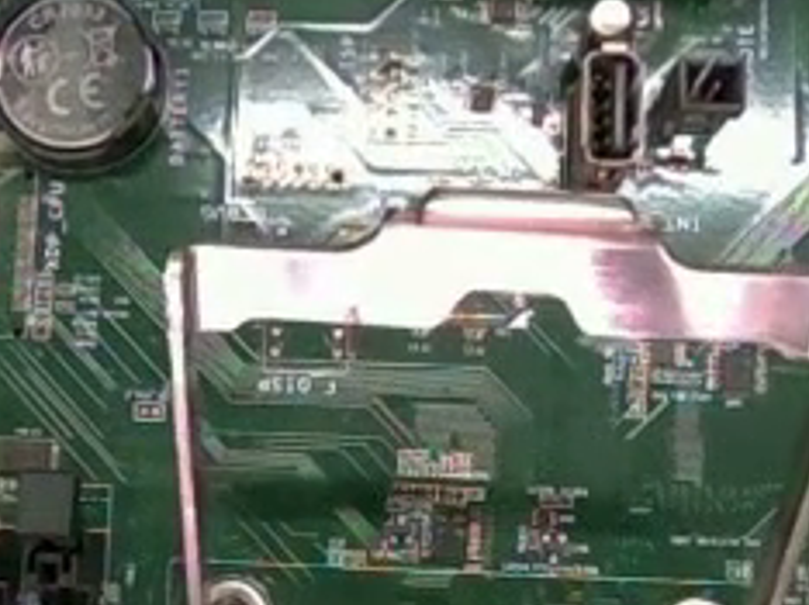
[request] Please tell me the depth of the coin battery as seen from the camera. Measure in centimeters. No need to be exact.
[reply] 17
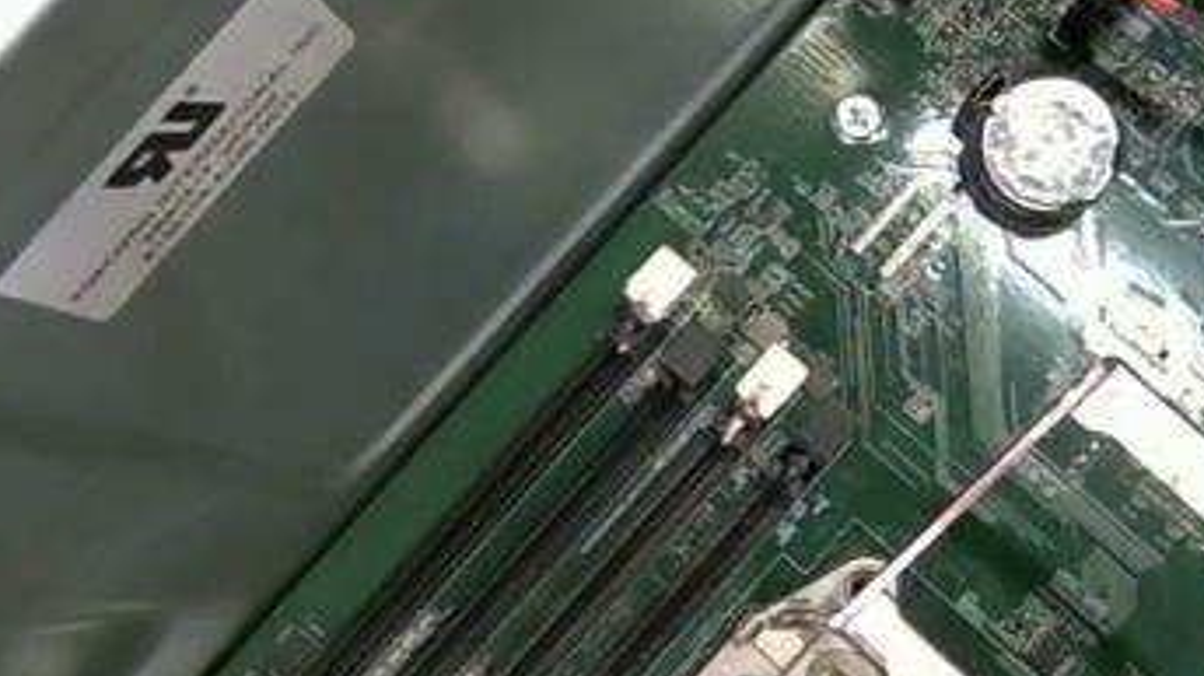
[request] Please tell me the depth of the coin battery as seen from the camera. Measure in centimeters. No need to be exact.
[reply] 20
